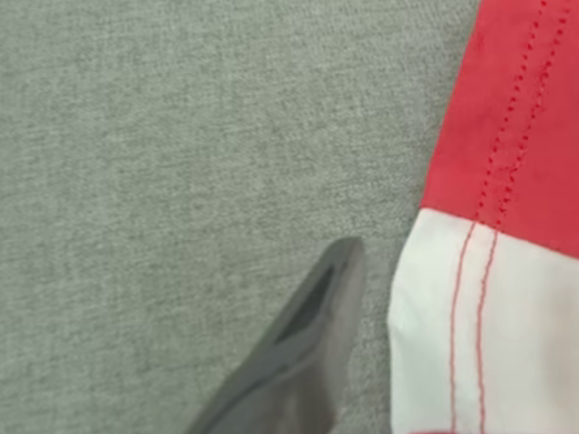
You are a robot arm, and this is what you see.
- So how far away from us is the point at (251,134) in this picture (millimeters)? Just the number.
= 145
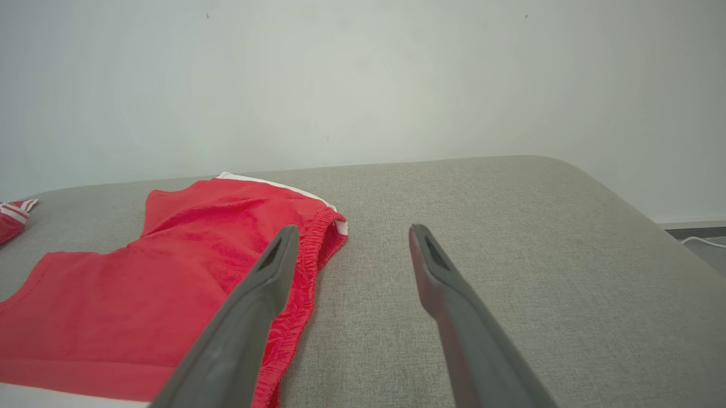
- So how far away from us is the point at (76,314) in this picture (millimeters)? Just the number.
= 229
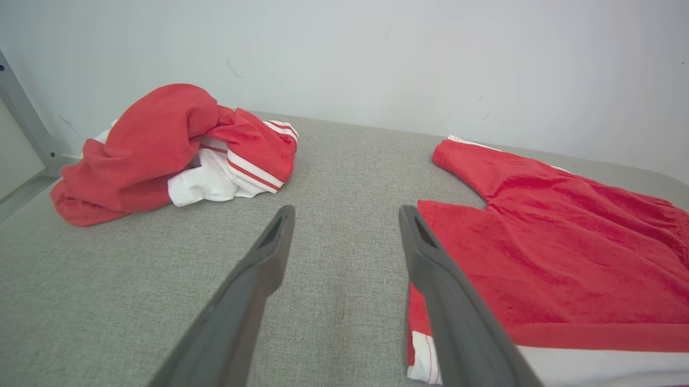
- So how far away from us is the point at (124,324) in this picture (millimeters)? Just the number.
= 163
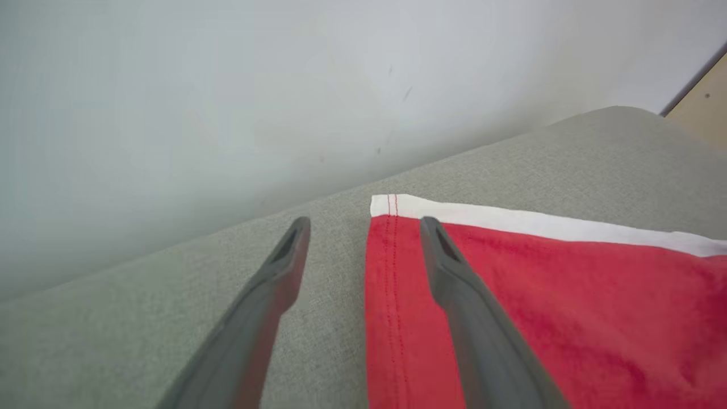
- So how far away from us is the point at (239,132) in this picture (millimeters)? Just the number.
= 260
